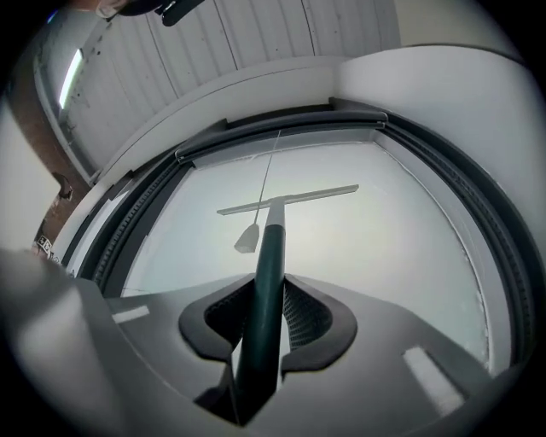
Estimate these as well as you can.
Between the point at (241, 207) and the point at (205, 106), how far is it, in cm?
Approximately 117.3 centimetres.
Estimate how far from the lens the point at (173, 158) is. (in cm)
Approximately 42.7 centimetres.
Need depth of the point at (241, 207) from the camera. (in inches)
Approximately 10.8 inches.
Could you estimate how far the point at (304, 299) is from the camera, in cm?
Approximately 7.3 centimetres.
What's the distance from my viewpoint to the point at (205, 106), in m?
Approximately 0.823 metres.
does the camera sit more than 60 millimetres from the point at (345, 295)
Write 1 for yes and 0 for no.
1
